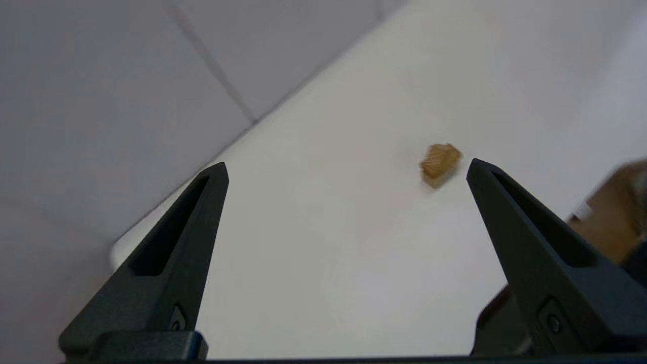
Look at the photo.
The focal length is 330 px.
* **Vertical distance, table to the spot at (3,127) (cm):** 29.0
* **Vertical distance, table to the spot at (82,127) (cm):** 22.6
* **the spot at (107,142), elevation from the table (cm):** 18.0
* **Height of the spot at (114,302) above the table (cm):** 46.1
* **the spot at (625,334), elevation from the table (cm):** 43.9
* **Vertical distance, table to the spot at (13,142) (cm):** 26.8
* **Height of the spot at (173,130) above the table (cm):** 11.7
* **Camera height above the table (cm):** 51.7
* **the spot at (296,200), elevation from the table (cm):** 0.0
